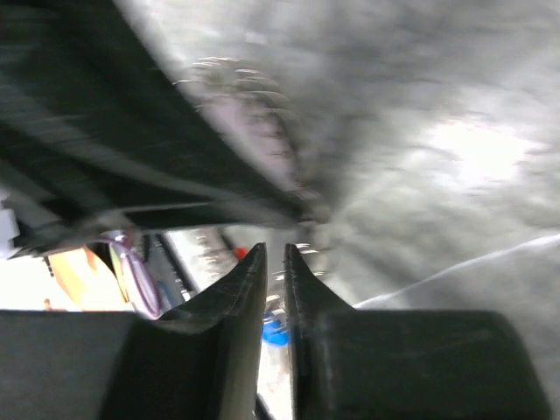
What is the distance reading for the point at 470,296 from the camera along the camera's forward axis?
0.12 metres

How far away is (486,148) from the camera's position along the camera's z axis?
10.1 cm

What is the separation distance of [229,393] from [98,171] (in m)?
0.09

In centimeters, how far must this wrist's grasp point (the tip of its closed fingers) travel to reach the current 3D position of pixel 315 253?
3.7

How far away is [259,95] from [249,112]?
0.046 feet

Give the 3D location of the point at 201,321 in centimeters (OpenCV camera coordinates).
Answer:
(-1.7, 2.2, 6.8)

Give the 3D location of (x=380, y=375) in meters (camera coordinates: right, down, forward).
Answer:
(0.008, 0.015, 0.030)

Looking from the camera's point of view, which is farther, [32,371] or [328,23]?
[328,23]

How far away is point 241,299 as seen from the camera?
0.09 m

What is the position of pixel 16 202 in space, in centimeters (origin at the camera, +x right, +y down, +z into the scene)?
(-9.2, -0.2, 11.6)

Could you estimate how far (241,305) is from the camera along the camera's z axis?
84mm

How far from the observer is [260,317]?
0.13m

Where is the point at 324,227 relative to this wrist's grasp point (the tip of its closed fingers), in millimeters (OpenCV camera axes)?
(24, -9, 20)

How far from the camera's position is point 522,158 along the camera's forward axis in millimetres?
94

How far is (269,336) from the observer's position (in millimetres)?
230

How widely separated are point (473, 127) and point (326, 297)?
68 millimetres

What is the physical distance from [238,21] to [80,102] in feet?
0.39

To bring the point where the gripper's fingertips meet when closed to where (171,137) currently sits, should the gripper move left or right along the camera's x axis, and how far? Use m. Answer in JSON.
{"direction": "left", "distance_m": 0.033}

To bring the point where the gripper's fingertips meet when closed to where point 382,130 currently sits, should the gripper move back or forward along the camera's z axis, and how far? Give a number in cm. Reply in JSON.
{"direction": "back", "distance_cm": 2.1}

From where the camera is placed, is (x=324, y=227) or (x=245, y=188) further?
(x=324, y=227)

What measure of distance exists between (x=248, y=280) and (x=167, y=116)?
0.199 ft

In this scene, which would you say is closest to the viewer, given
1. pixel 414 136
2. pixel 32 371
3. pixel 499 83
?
pixel 32 371

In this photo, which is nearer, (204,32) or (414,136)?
(414,136)

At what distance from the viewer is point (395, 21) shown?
0.11m

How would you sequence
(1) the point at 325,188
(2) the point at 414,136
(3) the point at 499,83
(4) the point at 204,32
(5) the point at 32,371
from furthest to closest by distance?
(4) the point at 204,32, (1) the point at 325,188, (2) the point at 414,136, (3) the point at 499,83, (5) the point at 32,371

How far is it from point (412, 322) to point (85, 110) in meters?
0.10

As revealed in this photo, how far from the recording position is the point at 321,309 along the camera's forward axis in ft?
0.26
